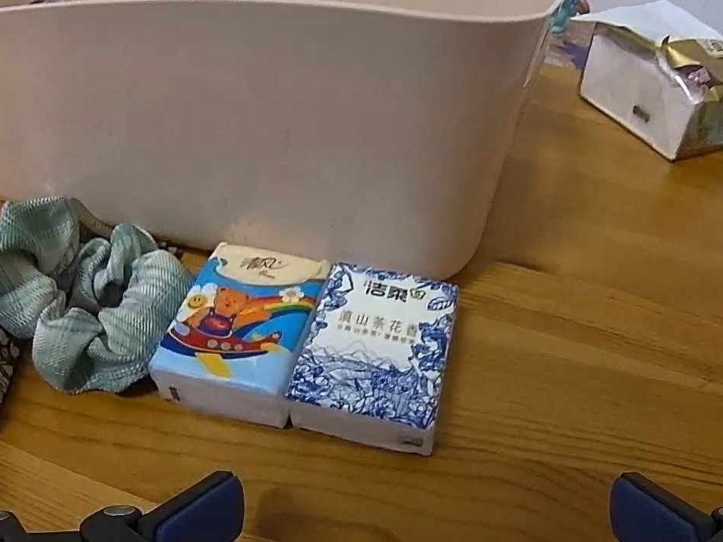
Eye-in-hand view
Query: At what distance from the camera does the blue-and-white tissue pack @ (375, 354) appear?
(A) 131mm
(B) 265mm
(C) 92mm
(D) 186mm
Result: (D)
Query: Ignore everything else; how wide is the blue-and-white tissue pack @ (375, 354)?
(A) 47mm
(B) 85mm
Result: (A)
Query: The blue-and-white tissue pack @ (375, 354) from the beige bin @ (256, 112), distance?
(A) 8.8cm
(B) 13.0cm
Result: (A)
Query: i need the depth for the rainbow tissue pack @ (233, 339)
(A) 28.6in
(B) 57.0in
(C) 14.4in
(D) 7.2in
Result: (D)
